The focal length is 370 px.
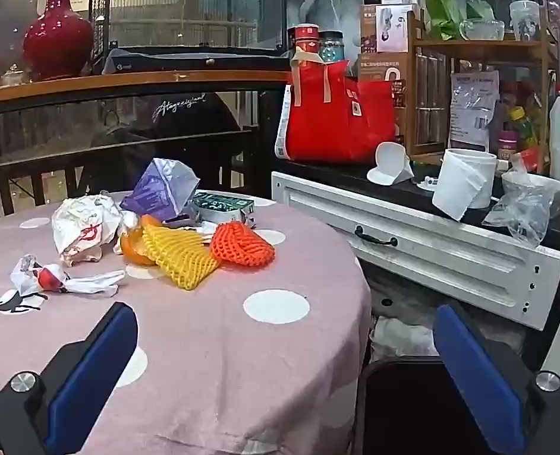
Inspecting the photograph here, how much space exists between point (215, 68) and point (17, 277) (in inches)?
30.44

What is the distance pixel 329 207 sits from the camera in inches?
34.45

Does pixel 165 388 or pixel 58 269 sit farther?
pixel 58 269

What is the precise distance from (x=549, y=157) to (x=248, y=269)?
2.046 ft

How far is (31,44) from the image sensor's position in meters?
0.770

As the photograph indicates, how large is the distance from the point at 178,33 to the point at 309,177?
647 millimetres

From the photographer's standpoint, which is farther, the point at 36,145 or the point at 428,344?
the point at 36,145

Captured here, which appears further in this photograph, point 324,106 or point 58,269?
point 324,106

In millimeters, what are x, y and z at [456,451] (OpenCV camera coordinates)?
(298, 392, 491)

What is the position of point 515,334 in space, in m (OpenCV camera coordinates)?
(0.468, 0.223, 0.602)

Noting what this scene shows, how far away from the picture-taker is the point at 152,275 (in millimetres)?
458

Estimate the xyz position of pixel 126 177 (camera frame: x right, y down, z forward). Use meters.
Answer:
(-0.646, -0.201, 1.431)

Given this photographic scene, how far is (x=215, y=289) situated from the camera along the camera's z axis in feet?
1.406

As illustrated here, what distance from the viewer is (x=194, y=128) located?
1.565 metres

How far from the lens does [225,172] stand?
1.690 m

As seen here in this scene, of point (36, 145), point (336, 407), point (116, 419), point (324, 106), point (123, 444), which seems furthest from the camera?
point (36, 145)

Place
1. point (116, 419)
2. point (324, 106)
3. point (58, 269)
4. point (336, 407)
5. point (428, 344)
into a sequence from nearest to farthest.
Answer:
point (116, 419), point (336, 407), point (58, 269), point (428, 344), point (324, 106)

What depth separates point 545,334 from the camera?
0.516 meters

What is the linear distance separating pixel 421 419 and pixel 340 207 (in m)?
0.498

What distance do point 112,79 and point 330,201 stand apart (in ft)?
1.915

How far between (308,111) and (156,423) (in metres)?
0.840

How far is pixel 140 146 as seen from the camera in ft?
4.709

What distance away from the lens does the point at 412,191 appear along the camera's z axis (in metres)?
0.698
